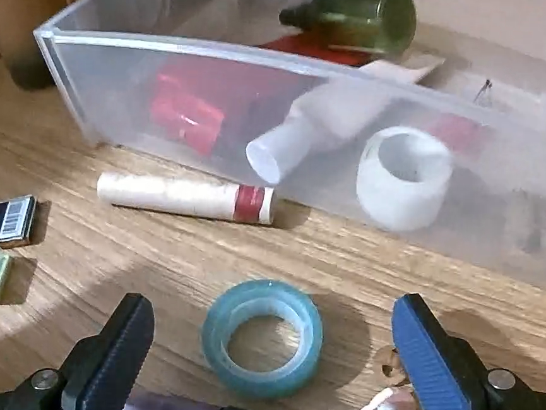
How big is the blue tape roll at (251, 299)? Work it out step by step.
Physical size ≈ 4.0 cm
Edges: (201, 338), (322, 338)
Size in pixels = 322 − 201 = 121 px
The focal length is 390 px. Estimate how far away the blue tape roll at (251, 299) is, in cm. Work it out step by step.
Depth = focal length × physical size / size in pixels = 390 × 4.0 / 121 = 12.9 cm
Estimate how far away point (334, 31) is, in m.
0.219
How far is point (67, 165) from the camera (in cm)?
19.9
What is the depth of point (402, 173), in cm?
12.7
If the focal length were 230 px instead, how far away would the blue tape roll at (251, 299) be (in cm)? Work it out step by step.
Depth = focal length × physical size / size in pixels = 230 × 4.0 / 121 = 7.6 cm
